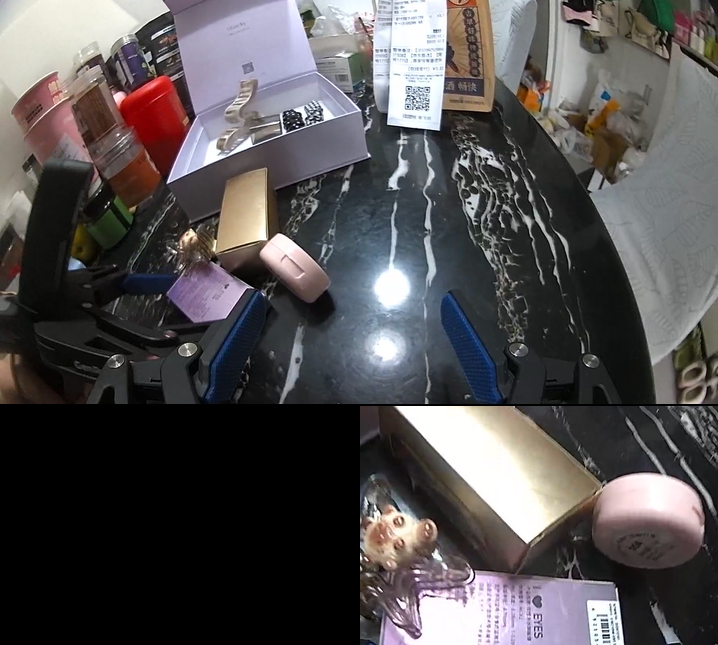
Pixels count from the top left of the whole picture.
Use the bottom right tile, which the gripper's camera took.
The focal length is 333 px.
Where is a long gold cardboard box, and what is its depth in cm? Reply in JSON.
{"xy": [485, 462], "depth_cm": 11.8}
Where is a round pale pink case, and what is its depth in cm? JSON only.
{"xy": [650, 522], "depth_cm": 11.7}
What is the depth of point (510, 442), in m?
0.126
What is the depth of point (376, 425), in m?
0.155
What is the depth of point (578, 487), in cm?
12.2
